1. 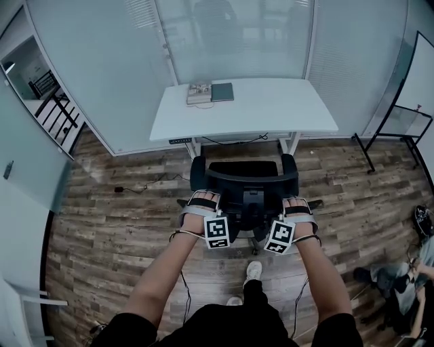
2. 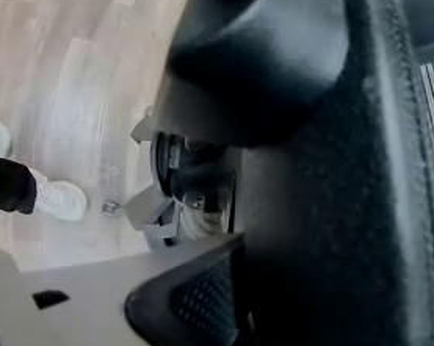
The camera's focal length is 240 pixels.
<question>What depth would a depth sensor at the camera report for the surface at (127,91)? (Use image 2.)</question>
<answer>About 97.3 centimetres.</answer>
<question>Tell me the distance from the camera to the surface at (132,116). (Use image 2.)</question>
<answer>About 98.0 centimetres.</answer>
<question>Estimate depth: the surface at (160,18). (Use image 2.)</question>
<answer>About 100.8 centimetres.</answer>
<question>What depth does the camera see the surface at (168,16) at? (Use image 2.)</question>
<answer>About 101.9 centimetres.</answer>
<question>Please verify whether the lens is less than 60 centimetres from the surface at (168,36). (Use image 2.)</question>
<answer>No.</answer>
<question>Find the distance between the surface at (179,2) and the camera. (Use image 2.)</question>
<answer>About 103.5 centimetres.</answer>
